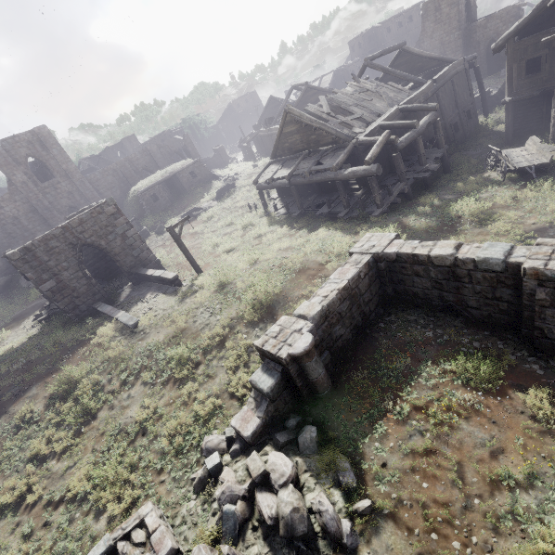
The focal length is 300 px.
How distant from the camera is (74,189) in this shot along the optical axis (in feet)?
112

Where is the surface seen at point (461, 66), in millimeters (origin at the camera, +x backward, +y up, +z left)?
(-22313, 16371, -14284)

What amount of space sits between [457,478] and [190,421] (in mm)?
7092

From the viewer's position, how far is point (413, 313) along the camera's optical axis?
9963mm

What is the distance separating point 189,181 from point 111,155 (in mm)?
53048

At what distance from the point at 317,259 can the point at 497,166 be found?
11235mm

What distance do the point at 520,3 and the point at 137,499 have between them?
53433 millimetres

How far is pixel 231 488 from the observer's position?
21.4 ft

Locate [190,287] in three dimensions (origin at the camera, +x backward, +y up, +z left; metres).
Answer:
(-16.05, -0.50, 4.63)

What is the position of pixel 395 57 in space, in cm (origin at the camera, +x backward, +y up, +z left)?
(-2551, 1944, -1044)

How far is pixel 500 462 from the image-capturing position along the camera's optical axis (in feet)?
19.1

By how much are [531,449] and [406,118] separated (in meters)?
20.1

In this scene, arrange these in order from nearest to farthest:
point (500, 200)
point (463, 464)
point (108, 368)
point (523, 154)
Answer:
point (463, 464)
point (108, 368)
point (500, 200)
point (523, 154)

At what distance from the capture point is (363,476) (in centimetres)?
639

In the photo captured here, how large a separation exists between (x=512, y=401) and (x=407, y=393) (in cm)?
221

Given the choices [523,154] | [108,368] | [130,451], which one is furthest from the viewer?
[523,154]

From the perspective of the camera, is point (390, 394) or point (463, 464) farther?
point (390, 394)

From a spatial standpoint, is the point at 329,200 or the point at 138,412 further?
the point at 329,200

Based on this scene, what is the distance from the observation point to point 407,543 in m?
5.34

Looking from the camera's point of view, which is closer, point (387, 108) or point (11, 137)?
point (387, 108)

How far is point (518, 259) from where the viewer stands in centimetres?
696

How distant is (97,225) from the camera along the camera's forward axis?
58.9ft

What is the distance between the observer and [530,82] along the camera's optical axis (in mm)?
17388
